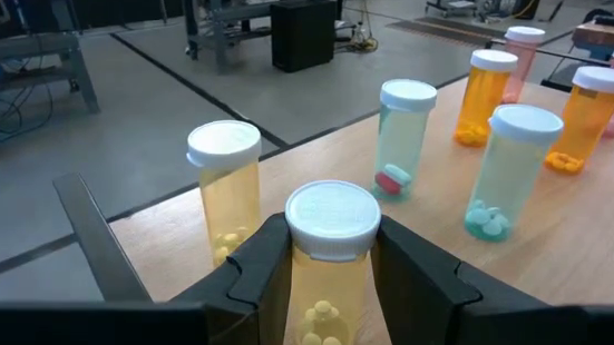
Input: Who's farther from the camera here, point (237, 75) or the yellow bottle at (324, 302)?
Output: I think point (237, 75).
Input: From the camera's point of view, is the cap at (332, 218) or point (235, 6) farther away?
Output: I think point (235, 6).
Input: Looking at this photo, what's the depth of point (432, 58)?
Output: Estimated at 371.5 centimeters.
